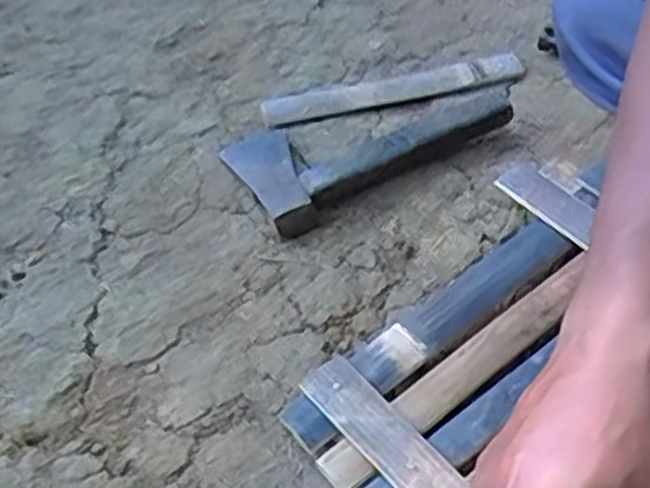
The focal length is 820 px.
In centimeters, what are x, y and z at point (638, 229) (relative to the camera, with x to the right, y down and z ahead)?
(14.7, -0.7, 37.1)

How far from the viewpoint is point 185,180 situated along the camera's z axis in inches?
30.51

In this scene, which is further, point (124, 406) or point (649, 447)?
point (124, 406)

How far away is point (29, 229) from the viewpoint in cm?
75.7

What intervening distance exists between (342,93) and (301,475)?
0.418 metres

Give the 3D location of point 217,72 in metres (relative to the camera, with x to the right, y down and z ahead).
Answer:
(-0.115, -0.184, 0.890)

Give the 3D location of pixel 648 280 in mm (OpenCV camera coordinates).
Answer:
(147, 17, 360)

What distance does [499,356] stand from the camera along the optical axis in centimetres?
59.1

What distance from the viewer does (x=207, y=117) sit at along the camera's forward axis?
0.841m

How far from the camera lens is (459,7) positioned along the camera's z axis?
95.3cm

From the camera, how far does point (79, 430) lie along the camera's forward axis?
2.026ft

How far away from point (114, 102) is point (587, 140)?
48.1 cm

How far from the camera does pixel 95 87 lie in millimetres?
881

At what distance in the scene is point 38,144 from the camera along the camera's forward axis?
2.732 feet

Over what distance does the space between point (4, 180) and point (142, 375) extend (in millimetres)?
279

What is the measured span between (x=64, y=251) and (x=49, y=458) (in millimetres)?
202

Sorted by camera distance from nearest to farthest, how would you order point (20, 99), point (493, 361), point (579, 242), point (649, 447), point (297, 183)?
point (649, 447)
point (493, 361)
point (579, 242)
point (297, 183)
point (20, 99)

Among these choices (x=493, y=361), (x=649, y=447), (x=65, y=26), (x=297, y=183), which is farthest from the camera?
(x=65, y=26)

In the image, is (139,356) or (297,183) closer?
(139,356)

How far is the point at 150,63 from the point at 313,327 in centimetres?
40.4

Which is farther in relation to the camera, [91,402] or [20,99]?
[20,99]

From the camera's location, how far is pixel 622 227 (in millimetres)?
377

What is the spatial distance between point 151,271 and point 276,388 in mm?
172
